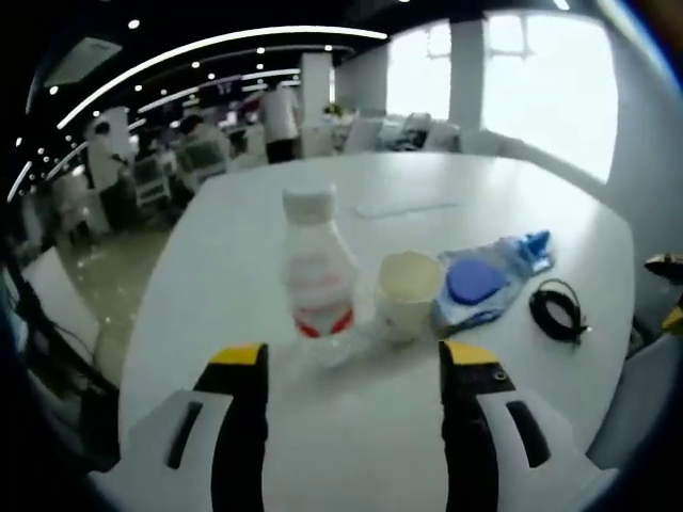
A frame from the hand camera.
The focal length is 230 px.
measured depth of the spot at pixel (185, 171) (meters) ... 1.917
depth reading for the spot at pixel (392, 111) (meters) ... 3.738
the spot at pixel (403, 225) to the spot at pixel (185, 171) straight line (meters) ... 2.592
distance camera to the spot at pixel (535, 335) (meters) ... 0.216
camera proximity the spot at pixel (477, 129) vs the spot at pixel (403, 225) ... spot at pixel (403, 225)
camera-to-spot at pixel (398, 240) distance (meters) ... 0.401
the spot at pixel (449, 240) distance from viewpoint (meters) ... 0.401
